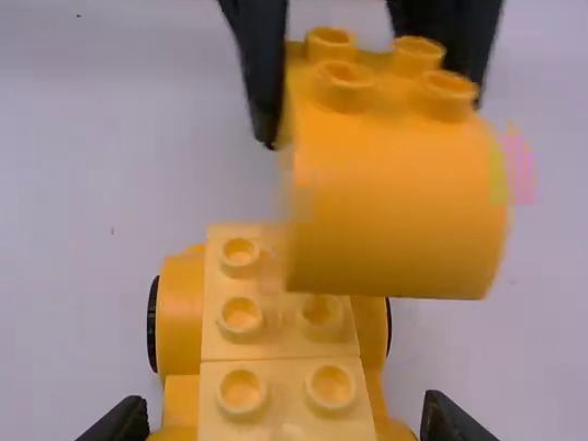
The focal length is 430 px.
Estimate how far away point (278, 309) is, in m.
0.091
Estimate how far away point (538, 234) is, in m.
0.177
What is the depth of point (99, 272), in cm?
14.3
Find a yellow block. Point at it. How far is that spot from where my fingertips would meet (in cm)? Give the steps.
Where the fingertips would meet: pixel (283, 420), depth ~ 9.5 cm
Yellow block: pixel (394, 216), depth ~ 6.1 cm
Forward = object depth - fingertip depth = 6.1 - 9.5 = -3.4 cm
Right of the fingertips ~ 1.5 cm
Down from the fingertips ~ -4.1 cm
Distance = sqrt(forward**2 + right**2 + down**2) = sqrt((-3.4)**2 + 1.5**2 + (-4.1)**2) = 5.5 cm
